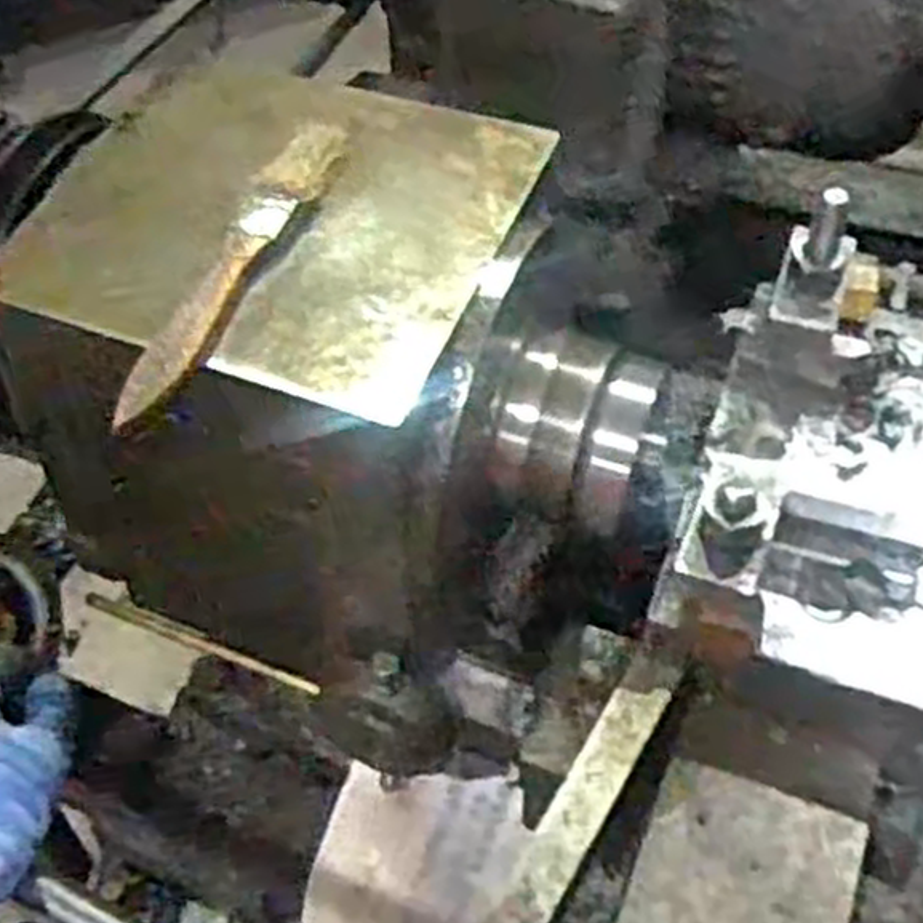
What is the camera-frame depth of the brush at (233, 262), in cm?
44.0
